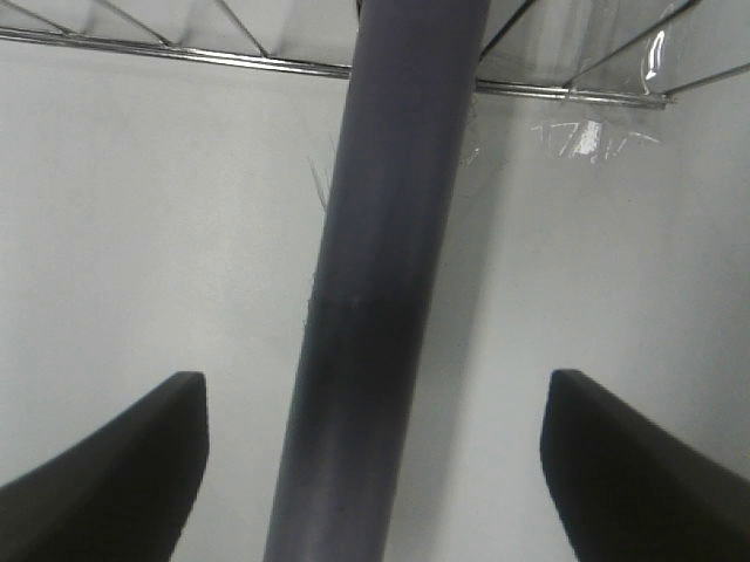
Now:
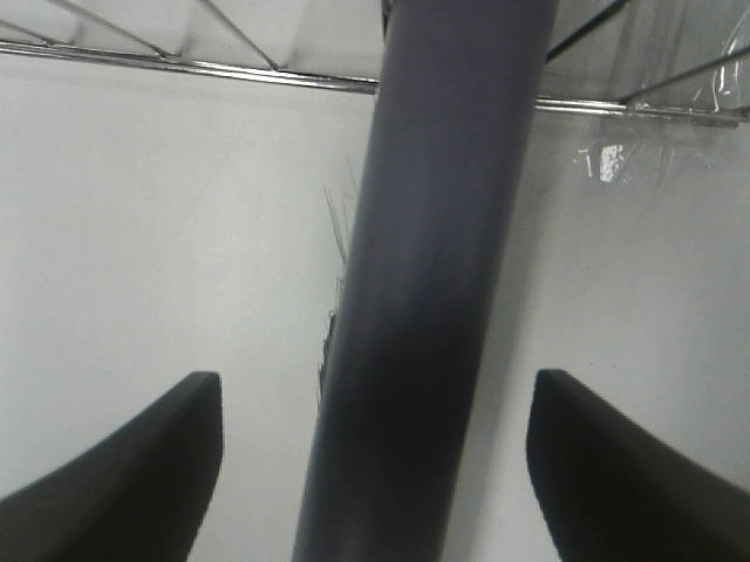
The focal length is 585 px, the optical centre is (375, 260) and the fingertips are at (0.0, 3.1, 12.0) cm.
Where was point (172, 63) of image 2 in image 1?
[174, 51]
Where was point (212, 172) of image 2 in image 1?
[208, 151]
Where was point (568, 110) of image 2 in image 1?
[520, 94]
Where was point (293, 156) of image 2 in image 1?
[281, 135]
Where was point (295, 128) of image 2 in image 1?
[283, 111]
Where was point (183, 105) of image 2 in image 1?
[183, 89]
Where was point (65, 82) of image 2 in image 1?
[76, 67]
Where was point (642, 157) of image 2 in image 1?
[585, 135]
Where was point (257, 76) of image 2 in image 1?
[249, 63]
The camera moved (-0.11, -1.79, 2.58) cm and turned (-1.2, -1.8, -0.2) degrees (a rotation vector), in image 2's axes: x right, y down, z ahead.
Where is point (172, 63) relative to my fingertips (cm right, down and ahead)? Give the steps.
In image 1: (174, 51)
Lens distortion: small
Corrected for the turn = (174, 51) rotated by (1.2, 1.8, 0.2) degrees = (194, 39)
Disparity in y = 39 - 63 = -24 px
Pixels from centre = 39 - 260 = -221 px
Depth = (focal length * move down - pixels from centre * move ahead) / disparity = (585 * (-1.79) - (-221) * 2.58) / (-24) = (-1047.15 - (-570.18)) / (-24) = -476.97 / (-24) = 19.9 cm
Right of the camera = (x - centre x) * depth / focal length = (172 - 375) * 19.9 / 585 = -6.9 cm
Down from the camera = (y - centre y) * depth / focal length = (63 - 260) * 19.9 / 585 = -6.7 cm
From the fingertips = (right, down, depth) - fingertips = (-6.9, -6.7, 19.9) - (0.0, 3.1, 12.0) = (-6.9, -9.8, 7.9) cm
Between the fingers? no
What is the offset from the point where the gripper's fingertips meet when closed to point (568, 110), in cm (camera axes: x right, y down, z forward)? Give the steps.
In image 1: (520, 94)
Lens distortion: small
Corrected for the turn = (520, 94) rotated by (1.2, 1.8, 0.2) degrees = (541, 80)
Disparity in y = 80 - 110 = -30 px
Pixels from centre = 80 - 260 = -180 px
Depth = (focal length * move down - pixels from centre * move ahead) / disparity = (585 * (-1.79) - (-180) * 2.58) / (-30) = (-1047.15 - (-464.4)) / (-30) = -582.75 / (-30) = 19.4 cm
Right of the camera = (x - centre x) * depth / focal length = (568 - 375) * 19.4 / 585 = 6.4 cm
Down from the camera = (y - centre y) * depth / focal length = (110 - 260) * 19.4 / 585 = -5.0 cm
From the fingertips = (right, down, depth) - fingertips = (6.4, -5.0, 19.4) - (0.0, 3.1, 12.0) = (6.4, -8.1, 7.4) cm
Between the fingers? no
